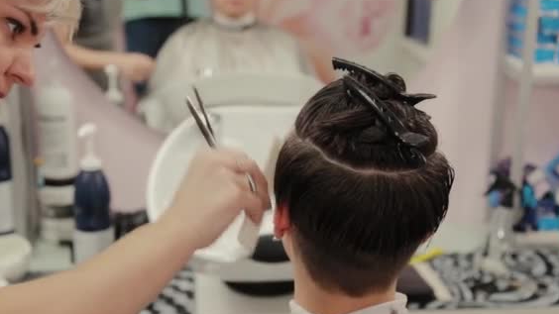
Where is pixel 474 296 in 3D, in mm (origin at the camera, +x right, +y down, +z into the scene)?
(447, 321, 1644)

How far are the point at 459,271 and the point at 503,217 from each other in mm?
184

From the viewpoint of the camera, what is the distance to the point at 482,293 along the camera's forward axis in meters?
1.66

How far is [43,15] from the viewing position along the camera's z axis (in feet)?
2.75

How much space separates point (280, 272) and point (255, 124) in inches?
14.5

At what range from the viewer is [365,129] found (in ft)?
2.69

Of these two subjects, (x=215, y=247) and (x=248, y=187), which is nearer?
(x=248, y=187)

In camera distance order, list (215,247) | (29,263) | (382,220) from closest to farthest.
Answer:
1. (382,220)
2. (215,247)
3. (29,263)

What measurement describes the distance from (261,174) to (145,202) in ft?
3.86

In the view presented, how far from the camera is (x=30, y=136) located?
189cm

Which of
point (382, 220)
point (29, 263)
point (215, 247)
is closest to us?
point (382, 220)

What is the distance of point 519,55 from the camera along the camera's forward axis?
1909 mm

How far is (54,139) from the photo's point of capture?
1826 millimetres

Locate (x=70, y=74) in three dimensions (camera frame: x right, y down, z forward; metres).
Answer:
(-0.55, -0.22, 1.90)

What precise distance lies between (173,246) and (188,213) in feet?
0.15

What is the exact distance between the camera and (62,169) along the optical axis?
6.04ft

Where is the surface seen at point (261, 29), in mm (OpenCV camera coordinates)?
(-48, -338, 1895)

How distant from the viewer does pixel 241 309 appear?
1.56m

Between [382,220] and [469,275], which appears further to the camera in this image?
[469,275]

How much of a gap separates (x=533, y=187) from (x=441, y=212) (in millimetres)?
1158

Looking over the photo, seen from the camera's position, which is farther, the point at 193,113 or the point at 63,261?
the point at 63,261

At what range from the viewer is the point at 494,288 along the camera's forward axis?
1681 millimetres

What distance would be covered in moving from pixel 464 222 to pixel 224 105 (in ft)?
2.82
